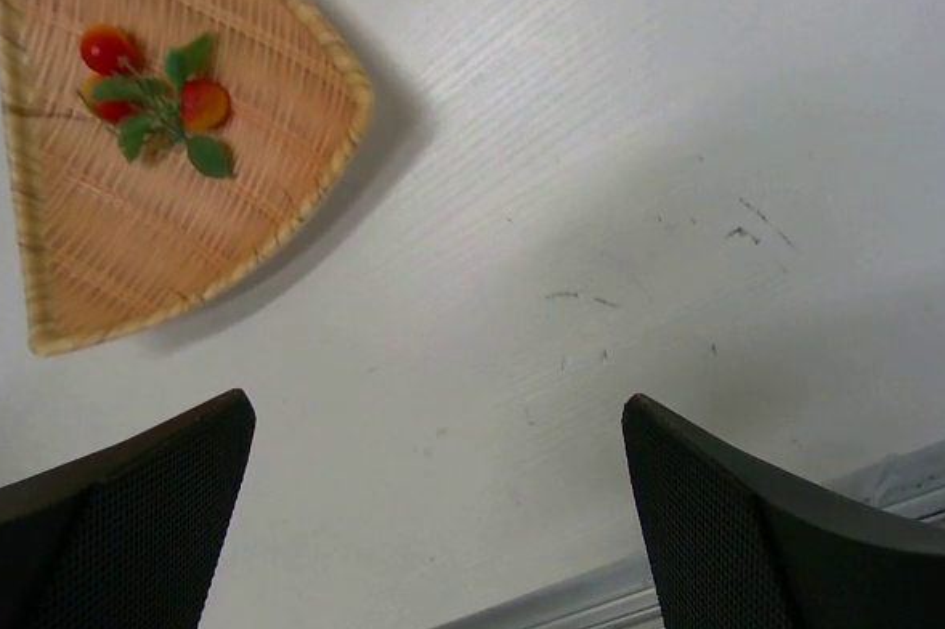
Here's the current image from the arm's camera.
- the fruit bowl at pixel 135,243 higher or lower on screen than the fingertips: higher
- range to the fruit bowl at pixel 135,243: 35.0cm
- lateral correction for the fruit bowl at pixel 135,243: 17.8cm left
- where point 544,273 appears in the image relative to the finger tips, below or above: above
